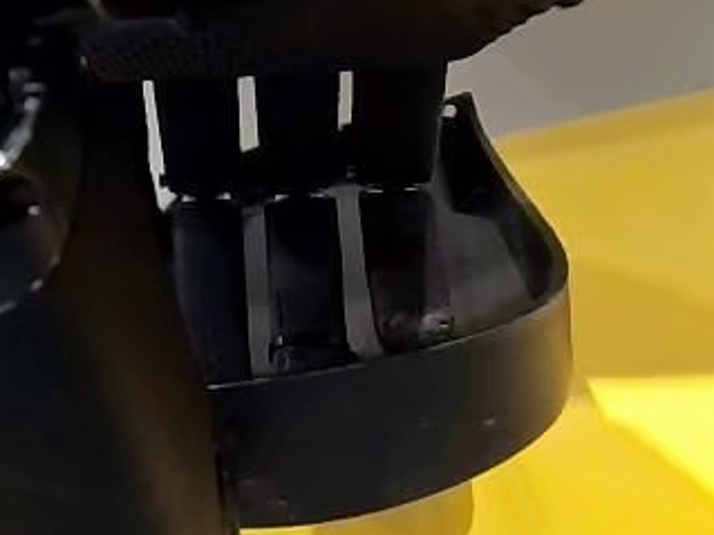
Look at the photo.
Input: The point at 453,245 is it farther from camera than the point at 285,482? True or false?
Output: true
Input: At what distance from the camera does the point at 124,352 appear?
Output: About 6.1 centimeters from the camera.
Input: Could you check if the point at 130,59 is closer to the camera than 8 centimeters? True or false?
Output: true
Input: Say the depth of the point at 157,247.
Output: Estimated at 6.6 centimeters.
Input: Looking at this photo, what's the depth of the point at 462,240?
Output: It's 12.3 centimeters away.
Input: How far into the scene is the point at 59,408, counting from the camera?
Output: Depth: 5.8 centimeters.
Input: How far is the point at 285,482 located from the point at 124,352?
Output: About 3.6 centimeters.
